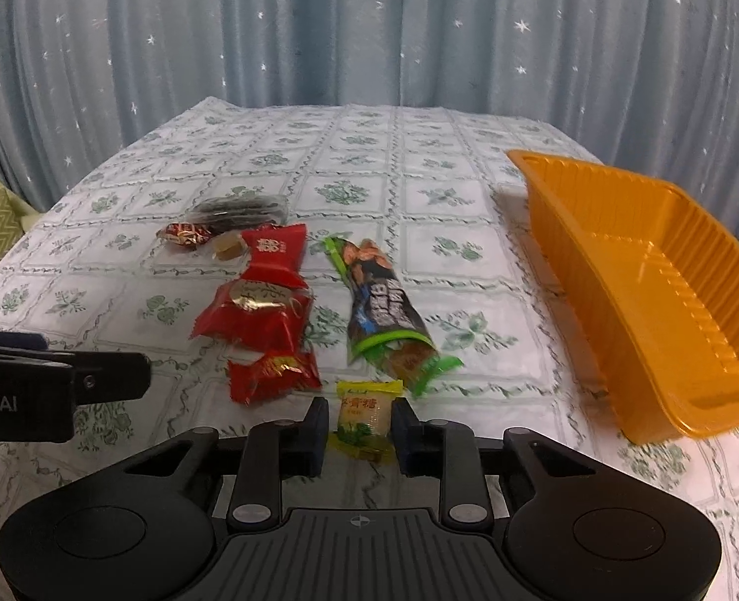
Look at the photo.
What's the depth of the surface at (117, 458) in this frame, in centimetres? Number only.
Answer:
14.2
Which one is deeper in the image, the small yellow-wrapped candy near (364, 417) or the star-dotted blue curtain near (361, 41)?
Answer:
star-dotted blue curtain
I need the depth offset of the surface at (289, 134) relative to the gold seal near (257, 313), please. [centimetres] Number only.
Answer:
31.9
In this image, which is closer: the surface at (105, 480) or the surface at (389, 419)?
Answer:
surface at (105, 480)
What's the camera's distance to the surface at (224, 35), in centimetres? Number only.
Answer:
61.4
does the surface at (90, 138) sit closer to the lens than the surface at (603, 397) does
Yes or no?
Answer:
no
